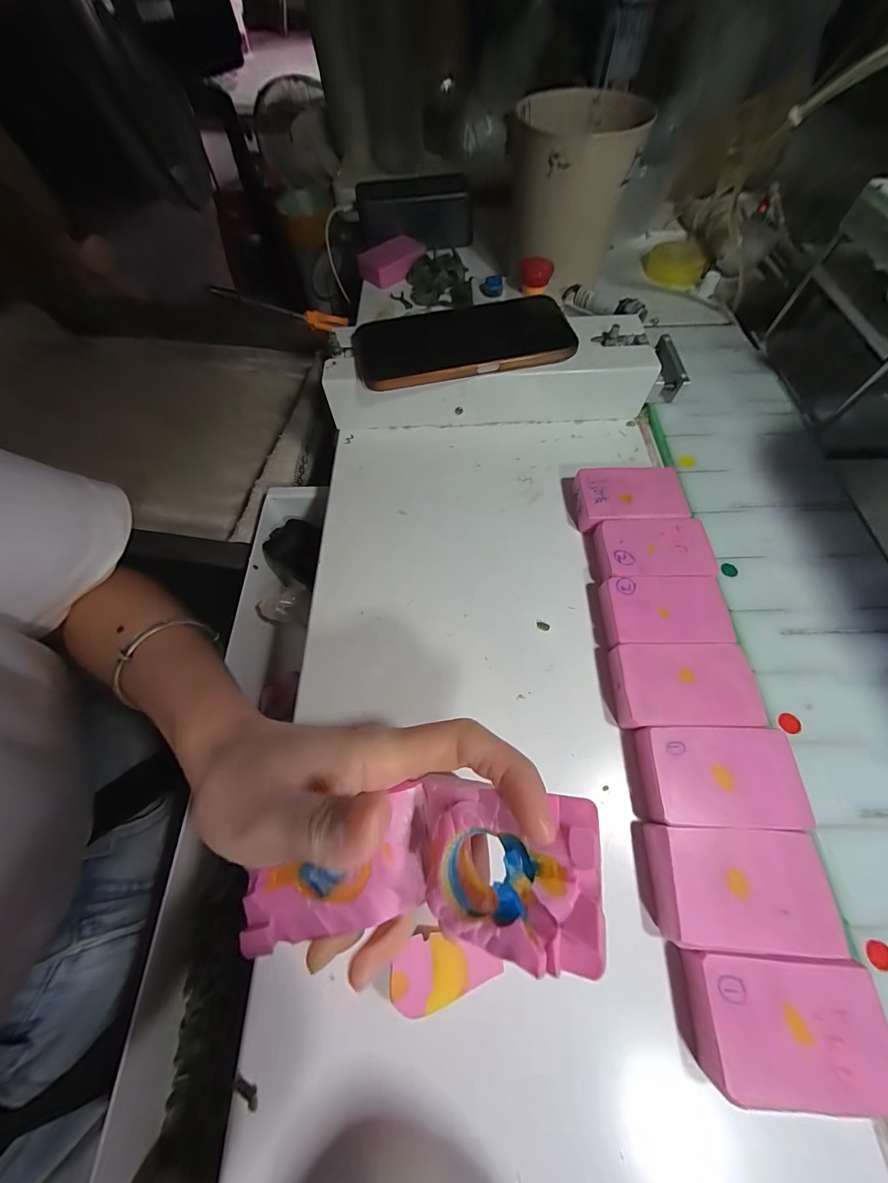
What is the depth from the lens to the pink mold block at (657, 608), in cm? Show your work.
Opposite edges: (600, 613), (727, 609)
Actual size across the view ≈ 7.8 cm
Size in the image = √((727 − 600)² + (613 − 609)²) = 127 px
Focal length ≈ 380 px
Distance from the camera = focal length × actual size ÷ size in the image = 380 × 7.8 ÷ 127 = 23.3 cm
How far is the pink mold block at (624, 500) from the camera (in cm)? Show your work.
Opposite edges: (573, 503), (681, 486)
Actual size across the view ≈ 7.8 cm
Size in the image = √((681 − 573)² + (503 − 486)²) = 109 px
Distance from the camera = focal length × actual size ÷ size in the image = 380 × 7.8 ÷ 109 = 27.2 cm
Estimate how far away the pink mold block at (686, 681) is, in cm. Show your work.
Opposite edges: (610, 687), (756, 684)
Actual size across the view ≈ 8.2 cm
Size in the image = √((756 − 610)² + (687 − 684)²) = 146 px
Distance from the camera = focal length × actual size ÷ size in the image = 380 × 8.2 ÷ 146 = 21.3 cm
